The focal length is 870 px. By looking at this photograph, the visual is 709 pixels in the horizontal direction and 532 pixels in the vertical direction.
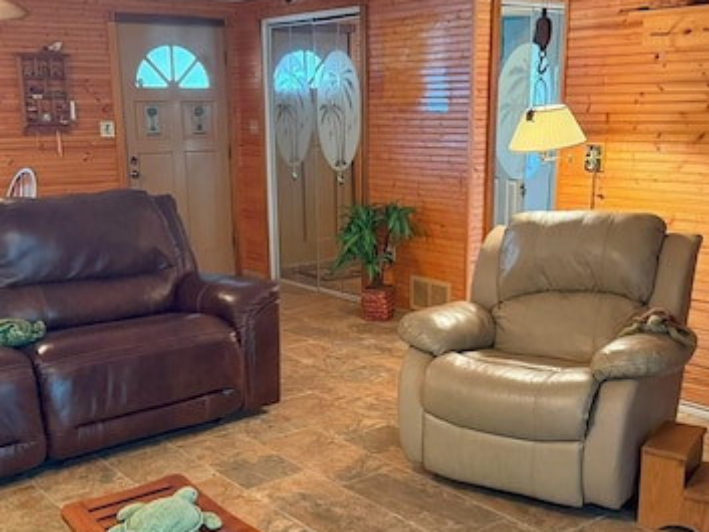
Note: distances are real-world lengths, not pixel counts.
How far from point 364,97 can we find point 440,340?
9.94 ft

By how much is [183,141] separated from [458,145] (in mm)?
2612

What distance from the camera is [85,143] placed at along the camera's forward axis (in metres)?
6.50

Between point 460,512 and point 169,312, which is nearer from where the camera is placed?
point 460,512

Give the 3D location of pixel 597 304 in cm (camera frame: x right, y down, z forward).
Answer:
(97, 16, 348)

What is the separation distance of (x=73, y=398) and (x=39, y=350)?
0.79 feet

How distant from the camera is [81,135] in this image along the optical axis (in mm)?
6464

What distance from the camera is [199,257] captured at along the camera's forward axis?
7270mm

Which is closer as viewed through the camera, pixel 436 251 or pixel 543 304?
pixel 543 304

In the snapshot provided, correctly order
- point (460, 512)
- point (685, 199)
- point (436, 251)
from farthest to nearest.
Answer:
point (436, 251) → point (685, 199) → point (460, 512)

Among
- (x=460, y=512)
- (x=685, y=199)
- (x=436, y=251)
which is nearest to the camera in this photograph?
(x=460, y=512)

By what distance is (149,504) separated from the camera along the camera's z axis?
2086 mm

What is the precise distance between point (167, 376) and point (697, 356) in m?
2.46

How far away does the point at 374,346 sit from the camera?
209 inches

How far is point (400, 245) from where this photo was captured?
5.91 meters

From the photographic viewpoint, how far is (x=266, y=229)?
282 inches

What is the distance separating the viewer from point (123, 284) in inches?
162

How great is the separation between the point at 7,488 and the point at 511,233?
2.33m

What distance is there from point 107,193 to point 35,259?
56 cm

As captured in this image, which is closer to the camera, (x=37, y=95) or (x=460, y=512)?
(x=460, y=512)

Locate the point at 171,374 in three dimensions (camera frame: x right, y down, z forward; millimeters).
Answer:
(-796, 474, 3751)

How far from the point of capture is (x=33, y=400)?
11.1 feet

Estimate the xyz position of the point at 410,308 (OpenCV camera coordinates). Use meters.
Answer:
(0.38, 0.29, 5.90)
